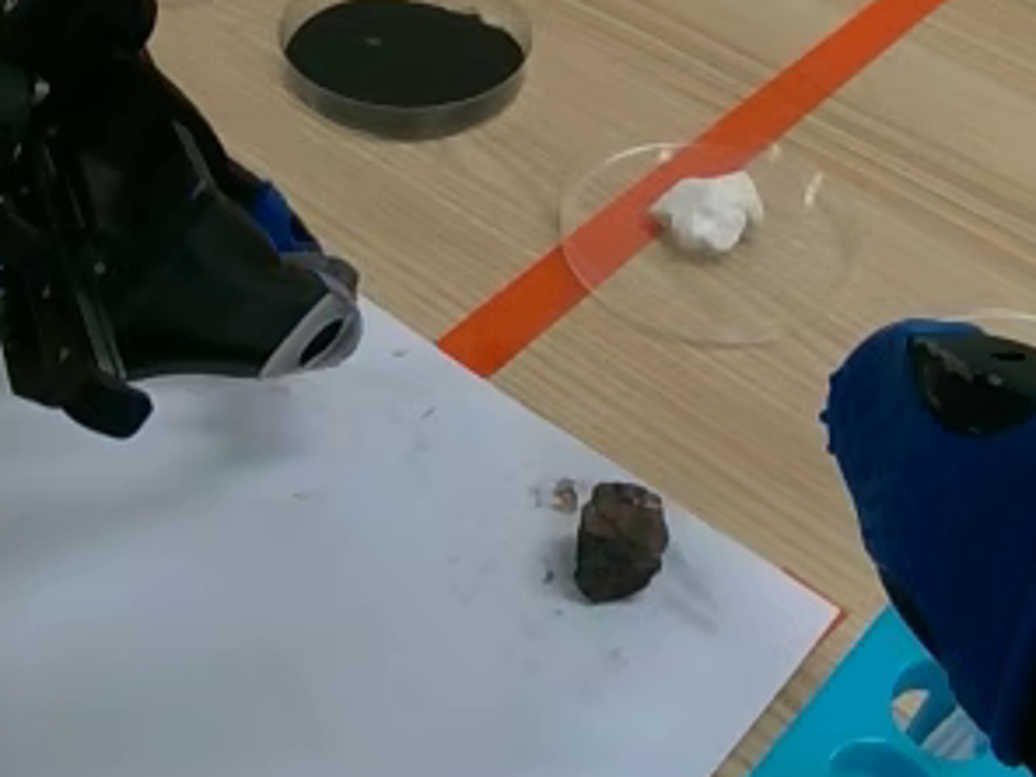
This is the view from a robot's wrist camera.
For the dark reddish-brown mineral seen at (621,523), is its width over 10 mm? yes
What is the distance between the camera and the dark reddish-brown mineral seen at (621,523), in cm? 33.0
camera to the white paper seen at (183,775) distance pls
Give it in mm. 304
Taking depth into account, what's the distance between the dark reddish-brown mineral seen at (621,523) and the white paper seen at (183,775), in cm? 11.6
